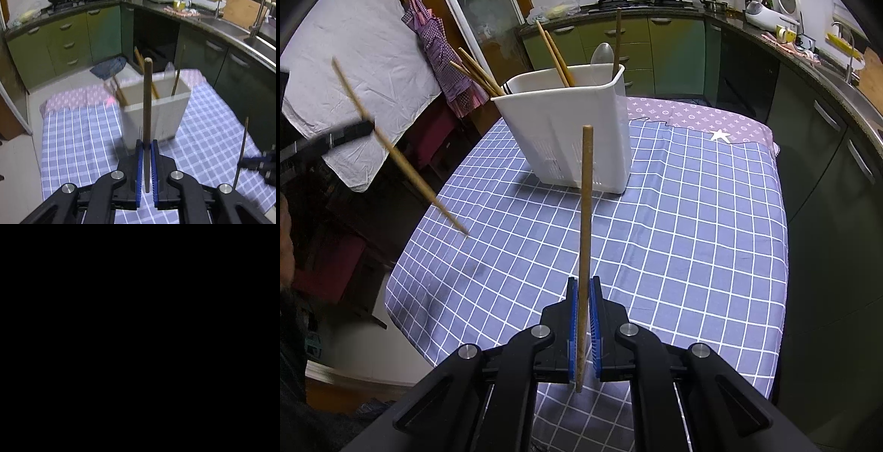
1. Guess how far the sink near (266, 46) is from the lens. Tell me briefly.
About 30.2 inches.
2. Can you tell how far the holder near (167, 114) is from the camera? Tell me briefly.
12.4 inches.
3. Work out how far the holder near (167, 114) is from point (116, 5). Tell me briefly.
It comes to 65.3 inches.
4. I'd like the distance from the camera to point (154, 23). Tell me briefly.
I'd estimate 46.4 inches.
